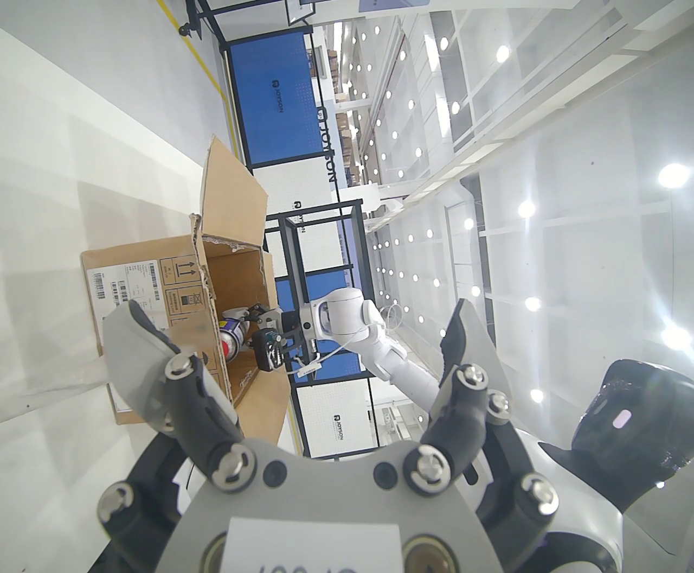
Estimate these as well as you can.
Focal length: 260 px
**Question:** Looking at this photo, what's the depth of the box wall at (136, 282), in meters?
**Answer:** 0.31

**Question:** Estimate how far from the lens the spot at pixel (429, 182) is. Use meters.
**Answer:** 5.18

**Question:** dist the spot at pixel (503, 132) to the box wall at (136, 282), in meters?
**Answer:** 5.33

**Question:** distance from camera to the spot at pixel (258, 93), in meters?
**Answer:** 3.02

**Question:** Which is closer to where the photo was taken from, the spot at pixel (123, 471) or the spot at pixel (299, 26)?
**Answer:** spot at pixel (123, 471)

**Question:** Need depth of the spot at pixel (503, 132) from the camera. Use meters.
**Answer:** 3.95

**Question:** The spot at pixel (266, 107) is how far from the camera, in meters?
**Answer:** 3.03

